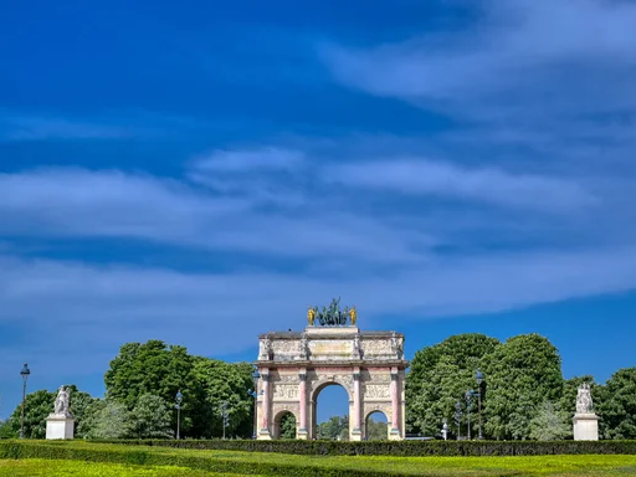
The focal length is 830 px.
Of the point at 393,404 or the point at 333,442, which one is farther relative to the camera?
the point at 393,404

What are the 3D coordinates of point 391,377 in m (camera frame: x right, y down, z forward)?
(6.57, 12.32, 73.66)

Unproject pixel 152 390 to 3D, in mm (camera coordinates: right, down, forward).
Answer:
(-14528, 13346, 72974)

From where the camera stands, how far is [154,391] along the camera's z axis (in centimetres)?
7297

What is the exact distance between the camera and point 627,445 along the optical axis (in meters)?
35.7

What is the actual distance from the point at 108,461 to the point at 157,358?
45151 mm

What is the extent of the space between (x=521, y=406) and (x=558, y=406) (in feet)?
10.4

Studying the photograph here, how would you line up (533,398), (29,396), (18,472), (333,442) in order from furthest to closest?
(29,396)
(533,398)
(333,442)
(18,472)

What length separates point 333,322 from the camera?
252 ft

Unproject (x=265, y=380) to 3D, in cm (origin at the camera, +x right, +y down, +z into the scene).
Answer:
(-474, 1280, 7470)

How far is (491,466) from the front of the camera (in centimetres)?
2402

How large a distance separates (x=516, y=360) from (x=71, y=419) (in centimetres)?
3808

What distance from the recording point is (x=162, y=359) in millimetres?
74716

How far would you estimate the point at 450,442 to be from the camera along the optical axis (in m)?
37.8

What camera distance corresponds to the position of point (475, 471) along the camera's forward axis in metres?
19.7

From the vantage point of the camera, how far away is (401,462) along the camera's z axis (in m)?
24.7

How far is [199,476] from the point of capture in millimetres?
20451

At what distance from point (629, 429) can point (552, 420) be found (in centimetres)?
537

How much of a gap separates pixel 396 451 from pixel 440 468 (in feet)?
61.3

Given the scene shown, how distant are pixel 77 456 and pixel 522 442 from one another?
18954mm

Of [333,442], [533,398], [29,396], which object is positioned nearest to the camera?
[333,442]

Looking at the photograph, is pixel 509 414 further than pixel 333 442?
Yes
